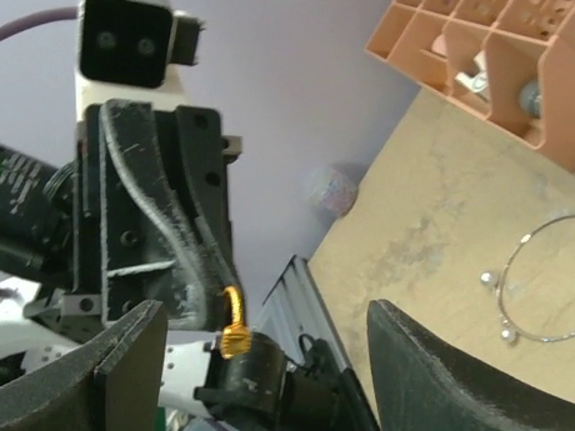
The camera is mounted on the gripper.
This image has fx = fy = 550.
Q: From the camera, how far is the surface at (546, 140)?
[1] 42 cm [2] 62 cm
A: 1
Q: please estimate depth for the surface at (1, 366)
[1] 109 cm [2] 50 cm [3] 23 cm
A: 2
Q: Which is the more distant of the surface at (343, 322) and the surface at (201, 198)?
[1] the surface at (201, 198) [2] the surface at (343, 322)
A: 2
Q: Tell which is farther away: the surface at (334, 225) or the surface at (66, 394).
[1] the surface at (334, 225) [2] the surface at (66, 394)
A: 1
Q: What's the spatial distance between the surface at (66, 394) and the surface at (546, 140)?
[1] 62 cm [2] 42 cm
A: 2
